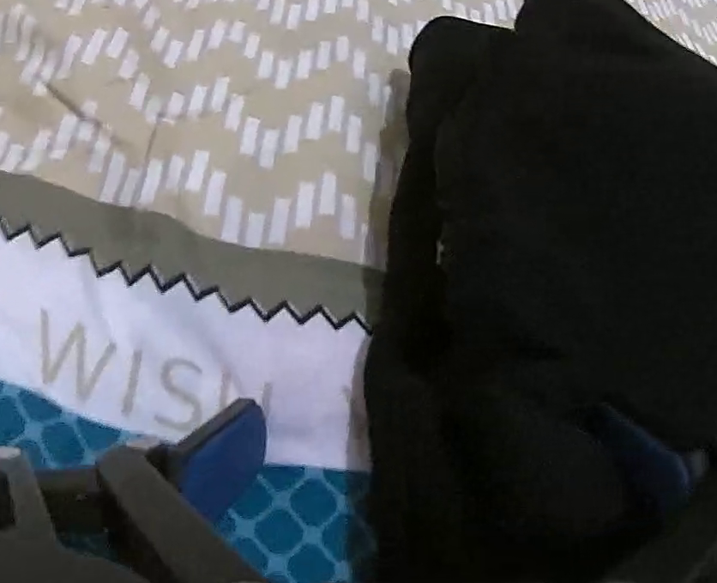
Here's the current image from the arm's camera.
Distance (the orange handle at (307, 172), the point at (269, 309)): no orange handle in this image
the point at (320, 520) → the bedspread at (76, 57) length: 154 mm
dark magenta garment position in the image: can't see any dark magenta garment
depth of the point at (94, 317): 154 mm
